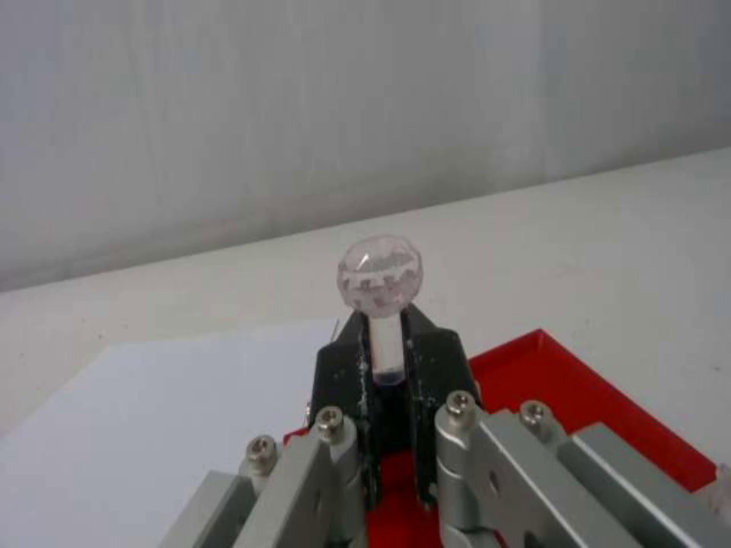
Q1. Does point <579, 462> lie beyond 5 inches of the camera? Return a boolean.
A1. false

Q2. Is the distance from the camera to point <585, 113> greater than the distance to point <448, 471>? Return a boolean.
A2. true

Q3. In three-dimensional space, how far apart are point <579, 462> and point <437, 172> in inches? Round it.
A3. 16

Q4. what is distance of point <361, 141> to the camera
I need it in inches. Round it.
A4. 18

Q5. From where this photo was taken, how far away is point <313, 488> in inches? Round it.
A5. 3

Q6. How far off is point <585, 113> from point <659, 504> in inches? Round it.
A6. 18

